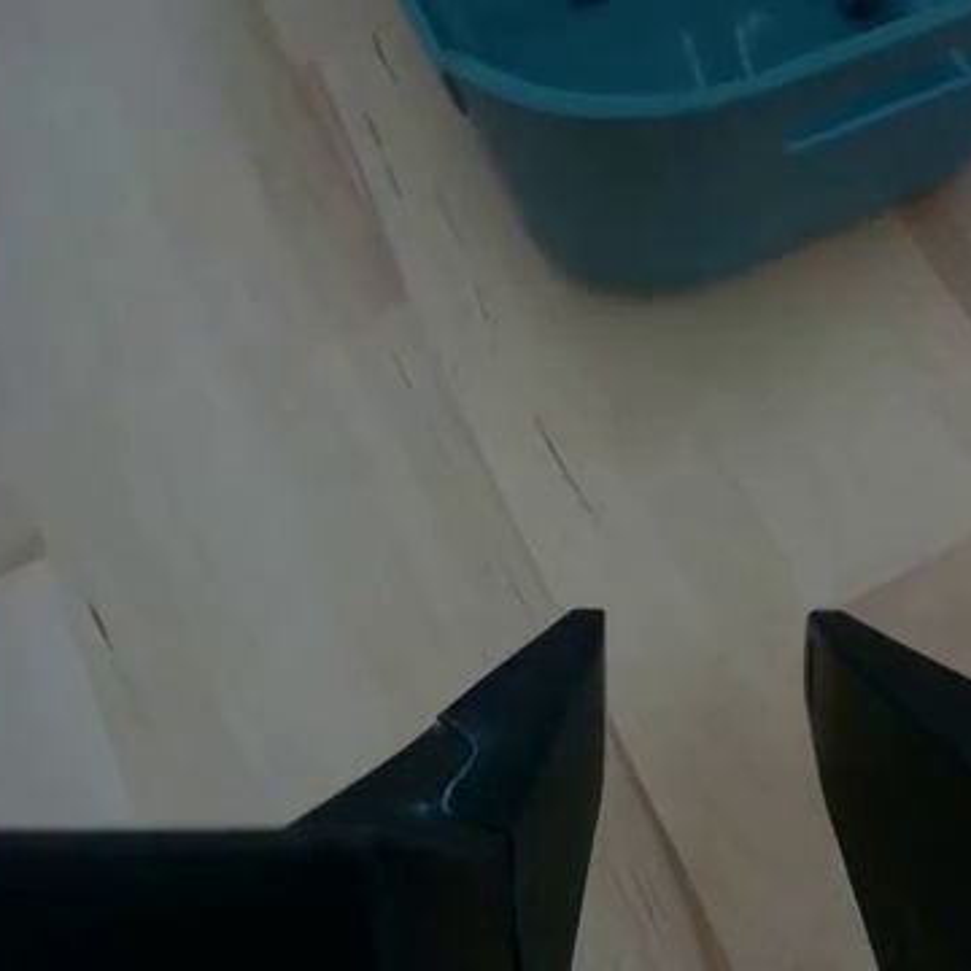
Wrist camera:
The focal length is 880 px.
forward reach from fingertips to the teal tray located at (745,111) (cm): 4
